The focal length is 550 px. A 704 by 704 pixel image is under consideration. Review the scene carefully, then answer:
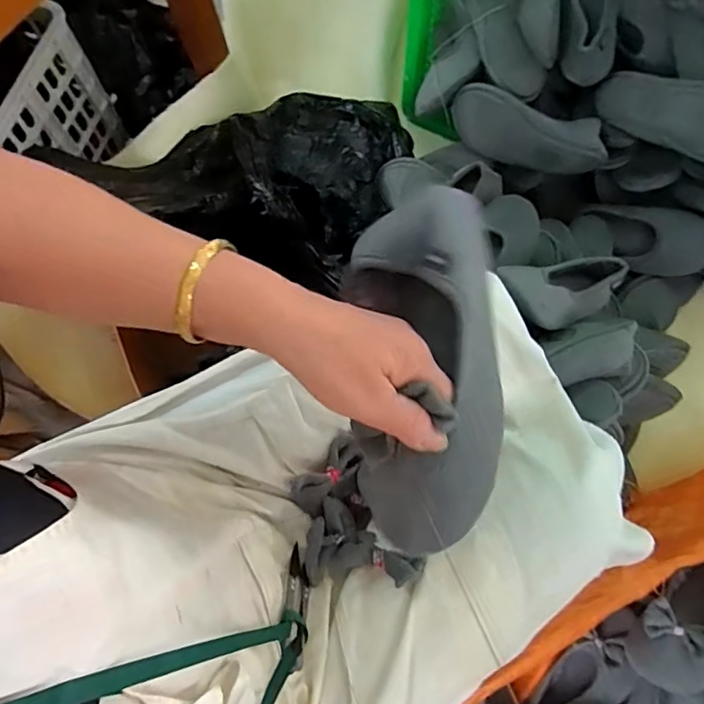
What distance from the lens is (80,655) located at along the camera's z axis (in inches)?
8.38

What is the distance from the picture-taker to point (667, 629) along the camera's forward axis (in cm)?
62.2

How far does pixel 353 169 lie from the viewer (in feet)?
2.646

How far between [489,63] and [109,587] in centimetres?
84.5

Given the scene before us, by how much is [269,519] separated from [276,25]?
1012 mm

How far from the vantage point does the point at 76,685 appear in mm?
207

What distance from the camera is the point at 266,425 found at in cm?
45.5

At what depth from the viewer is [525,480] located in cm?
44.4

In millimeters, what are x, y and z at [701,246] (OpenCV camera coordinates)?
(543, -162, 837)

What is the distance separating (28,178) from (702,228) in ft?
2.951

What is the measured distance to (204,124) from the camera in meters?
0.838

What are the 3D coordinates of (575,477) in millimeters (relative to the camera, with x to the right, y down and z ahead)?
(187, 105, 442)

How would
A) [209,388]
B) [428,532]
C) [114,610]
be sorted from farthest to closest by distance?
[209,388] > [428,532] > [114,610]

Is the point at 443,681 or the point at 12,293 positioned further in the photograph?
the point at 443,681

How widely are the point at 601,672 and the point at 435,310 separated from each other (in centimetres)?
59.6

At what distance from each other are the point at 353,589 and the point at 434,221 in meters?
0.287

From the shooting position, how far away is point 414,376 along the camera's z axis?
30.7 cm

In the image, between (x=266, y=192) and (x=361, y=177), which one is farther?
(x=361, y=177)

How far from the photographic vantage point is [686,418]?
37.71 inches

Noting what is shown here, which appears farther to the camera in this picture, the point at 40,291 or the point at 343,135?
the point at 343,135

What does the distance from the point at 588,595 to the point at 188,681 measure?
0.557 m

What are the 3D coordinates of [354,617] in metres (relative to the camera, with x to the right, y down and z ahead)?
(0.002, 0.205, 0.407)

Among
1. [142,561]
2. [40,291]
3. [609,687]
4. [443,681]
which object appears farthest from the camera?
[609,687]
